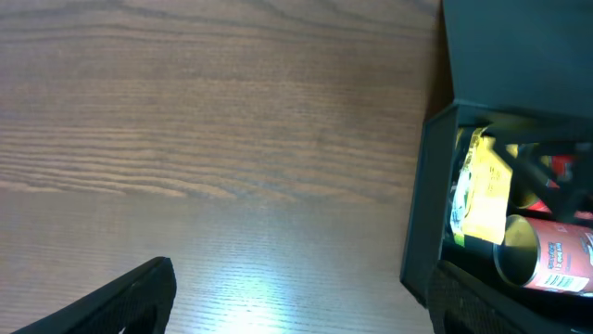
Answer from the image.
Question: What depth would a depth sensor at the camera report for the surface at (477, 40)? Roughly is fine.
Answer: It's about 31 cm away.

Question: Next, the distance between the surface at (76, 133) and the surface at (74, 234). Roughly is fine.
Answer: About 12 cm, straight-line.

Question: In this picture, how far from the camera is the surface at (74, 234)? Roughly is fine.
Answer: Looks like 36 cm.

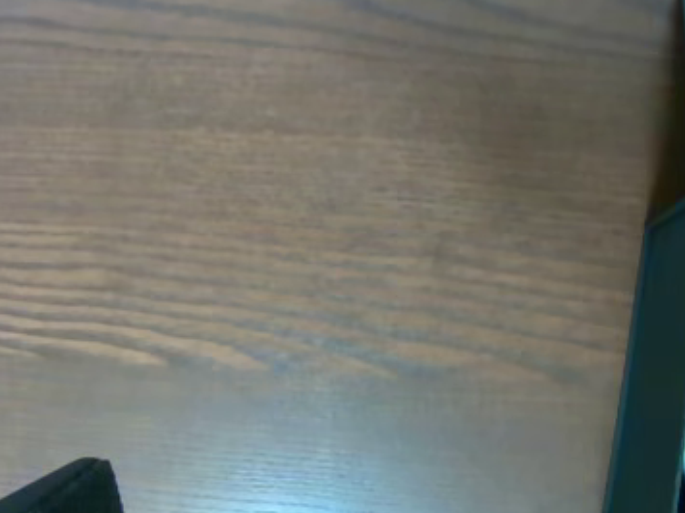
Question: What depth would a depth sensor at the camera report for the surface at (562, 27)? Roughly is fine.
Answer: It's about 38 cm away.

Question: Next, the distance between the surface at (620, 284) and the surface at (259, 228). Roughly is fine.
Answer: About 21 cm, straight-line.

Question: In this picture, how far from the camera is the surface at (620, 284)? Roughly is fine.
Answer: Looks like 35 cm.

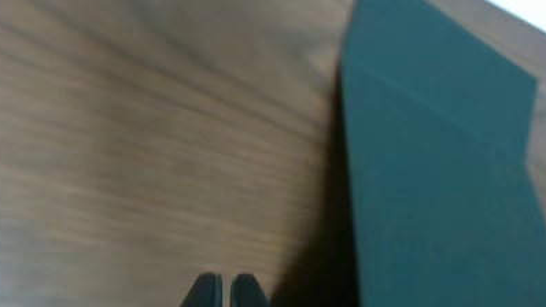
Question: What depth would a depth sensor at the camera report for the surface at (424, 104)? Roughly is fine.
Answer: It's about 33 cm away.

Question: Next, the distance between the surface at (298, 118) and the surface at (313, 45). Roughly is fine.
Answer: About 5 cm, straight-line.

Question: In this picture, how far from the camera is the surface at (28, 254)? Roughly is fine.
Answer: Looks like 20 cm.

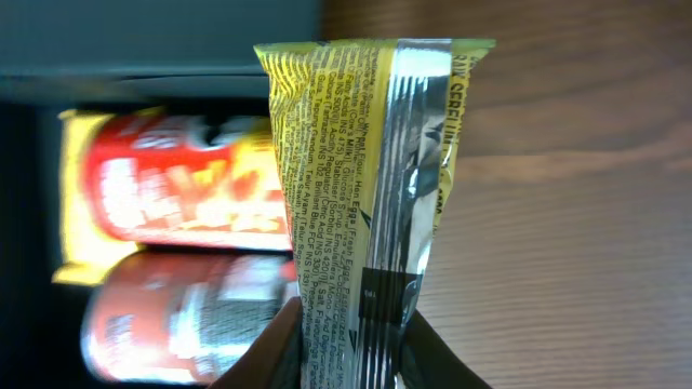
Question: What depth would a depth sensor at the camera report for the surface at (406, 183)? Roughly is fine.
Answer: It's about 7 cm away.

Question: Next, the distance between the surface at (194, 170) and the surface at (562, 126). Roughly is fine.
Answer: About 20 cm, straight-line.

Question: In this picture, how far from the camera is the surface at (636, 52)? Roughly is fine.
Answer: Looks like 19 cm.

